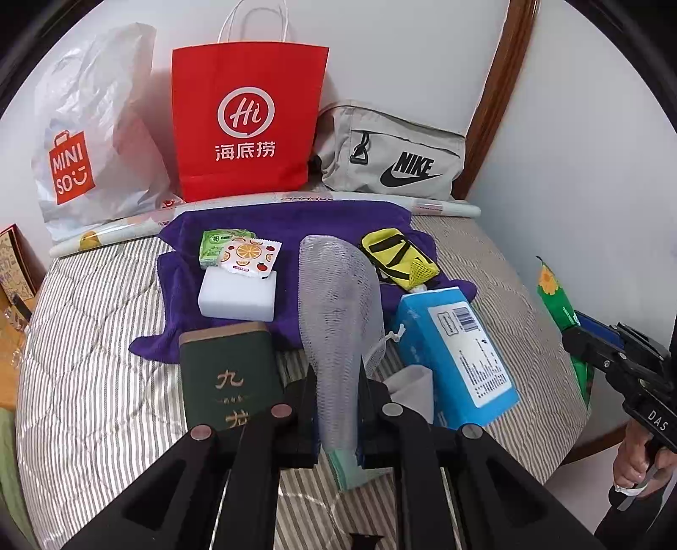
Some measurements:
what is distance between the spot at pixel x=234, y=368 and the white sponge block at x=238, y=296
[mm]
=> 91 millimetres
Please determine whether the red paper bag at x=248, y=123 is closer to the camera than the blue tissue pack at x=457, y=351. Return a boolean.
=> false
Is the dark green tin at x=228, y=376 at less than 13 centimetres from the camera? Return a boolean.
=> false
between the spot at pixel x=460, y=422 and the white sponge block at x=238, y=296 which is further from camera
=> the white sponge block at x=238, y=296
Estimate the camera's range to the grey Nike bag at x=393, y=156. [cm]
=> 41.7 centimetres
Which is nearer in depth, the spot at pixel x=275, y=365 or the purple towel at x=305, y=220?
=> the spot at pixel x=275, y=365
